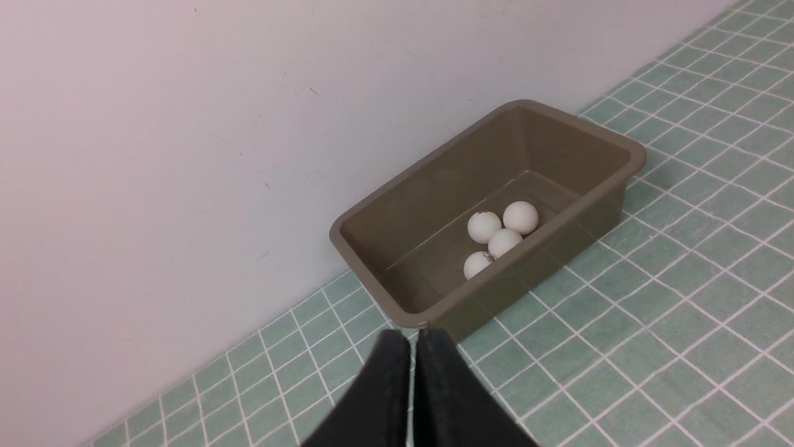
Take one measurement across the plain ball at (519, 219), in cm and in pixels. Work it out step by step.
Real size ≈ 3.5 cm
Edge pixels: (515, 230), (527, 202)
Size in pixels = √((527 - 515)² + (230 - 202)²) = 30 px
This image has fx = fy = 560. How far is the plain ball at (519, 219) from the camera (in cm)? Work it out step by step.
Distance = focal length · real size / size in pixels = 560 · 3.5 / 30 = 65.3 cm
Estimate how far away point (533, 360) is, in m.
0.531
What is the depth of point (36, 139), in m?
0.495
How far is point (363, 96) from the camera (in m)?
0.631
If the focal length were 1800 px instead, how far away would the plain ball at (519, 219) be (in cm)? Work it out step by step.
Distance = focal length · real size / size in pixels = 1800 · 3.5 / 30 = 210.0 cm
